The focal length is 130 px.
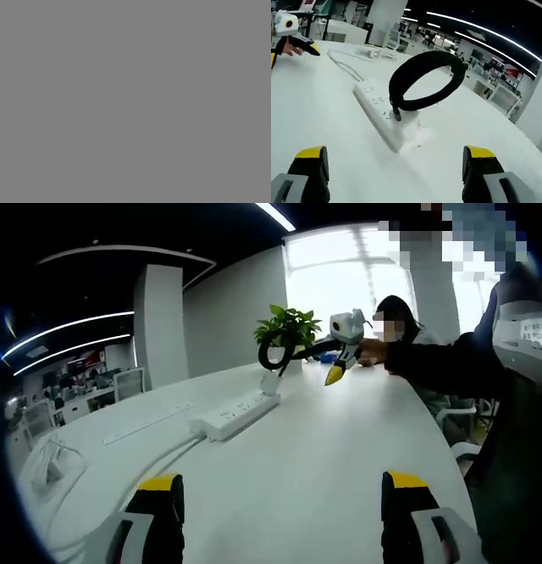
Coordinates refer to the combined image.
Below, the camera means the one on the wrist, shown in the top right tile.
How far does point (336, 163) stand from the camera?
14.6 cm

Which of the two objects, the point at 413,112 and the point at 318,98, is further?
the point at 318,98

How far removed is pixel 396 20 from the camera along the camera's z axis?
452.6 centimetres

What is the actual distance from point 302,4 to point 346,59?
0.913 m

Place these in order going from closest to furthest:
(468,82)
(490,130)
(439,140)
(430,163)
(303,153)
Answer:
(303,153) < (430,163) < (439,140) < (490,130) < (468,82)

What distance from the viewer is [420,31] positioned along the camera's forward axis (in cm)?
517.3

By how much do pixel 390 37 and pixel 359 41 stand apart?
170.9 cm

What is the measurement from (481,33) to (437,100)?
19.050 feet

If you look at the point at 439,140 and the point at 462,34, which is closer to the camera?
the point at 439,140

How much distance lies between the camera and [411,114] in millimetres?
185

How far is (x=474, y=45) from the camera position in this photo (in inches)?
179.92

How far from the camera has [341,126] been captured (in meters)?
0.205

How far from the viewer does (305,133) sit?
15.6 centimetres

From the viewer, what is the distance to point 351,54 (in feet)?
1.847

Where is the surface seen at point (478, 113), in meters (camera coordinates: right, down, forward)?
(0.327, 0.058, 0.522)

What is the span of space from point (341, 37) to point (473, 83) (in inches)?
99.91

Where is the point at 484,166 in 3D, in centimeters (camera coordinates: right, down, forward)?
(5.7, 4.8, 7.3)
